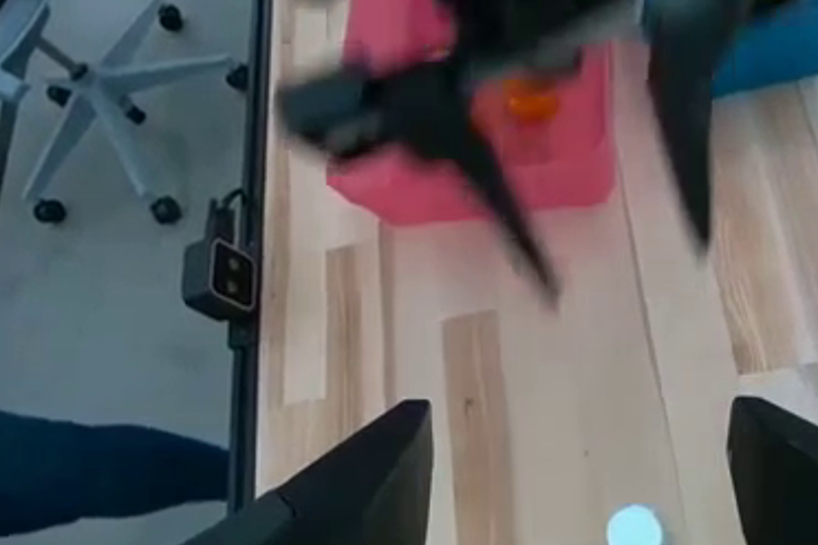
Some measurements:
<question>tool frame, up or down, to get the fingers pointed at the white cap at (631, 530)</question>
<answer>down</answer>
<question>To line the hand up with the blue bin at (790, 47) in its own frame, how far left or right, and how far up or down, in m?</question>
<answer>0.162 meters to the right and 0.052 meters up</answer>
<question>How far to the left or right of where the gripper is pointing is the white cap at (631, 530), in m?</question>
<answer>0.050 meters to the right</answer>
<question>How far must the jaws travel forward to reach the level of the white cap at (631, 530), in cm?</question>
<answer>18.6 centimeters</answer>
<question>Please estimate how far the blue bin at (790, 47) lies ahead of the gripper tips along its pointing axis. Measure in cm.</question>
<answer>36.3 centimeters</answer>
